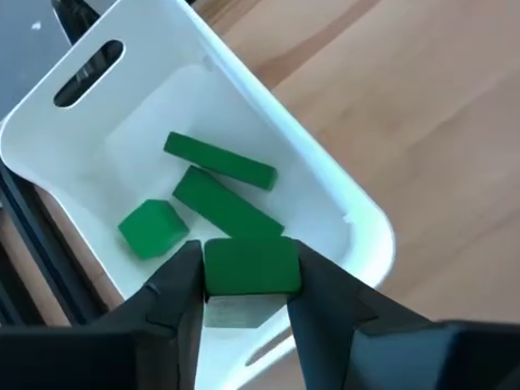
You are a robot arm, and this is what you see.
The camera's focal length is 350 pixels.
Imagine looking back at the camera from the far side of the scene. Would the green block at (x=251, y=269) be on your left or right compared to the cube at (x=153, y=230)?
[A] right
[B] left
B
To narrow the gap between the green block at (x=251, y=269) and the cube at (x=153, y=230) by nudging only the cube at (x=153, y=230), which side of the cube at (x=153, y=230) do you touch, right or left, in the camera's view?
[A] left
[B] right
A
